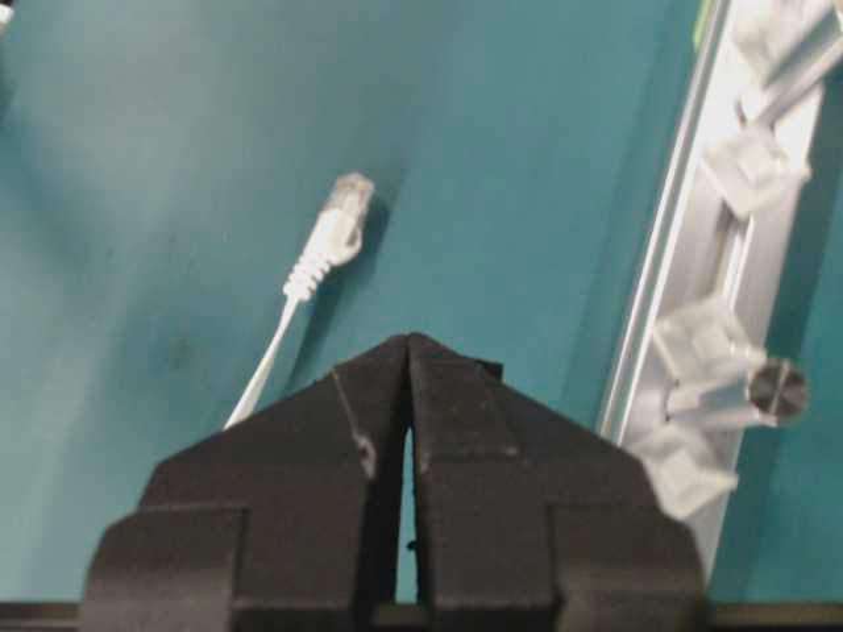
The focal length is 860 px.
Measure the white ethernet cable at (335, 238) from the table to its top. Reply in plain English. The white ethernet cable at (335, 238) rises 1.5 centimetres from the table.
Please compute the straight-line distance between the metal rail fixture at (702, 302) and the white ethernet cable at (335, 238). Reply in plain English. The actual distance between the metal rail fixture at (702, 302) and the white ethernet cable at (335, 238) is close to 9.6 centimetres.
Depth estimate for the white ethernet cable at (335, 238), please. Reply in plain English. The camera is separated from the white ethernet cable at (335, 238) by 23.1 centimetres.
